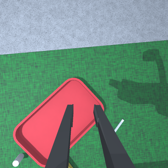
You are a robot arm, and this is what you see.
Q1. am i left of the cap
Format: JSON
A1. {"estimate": false}

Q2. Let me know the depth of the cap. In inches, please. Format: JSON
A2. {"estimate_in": 11.3}

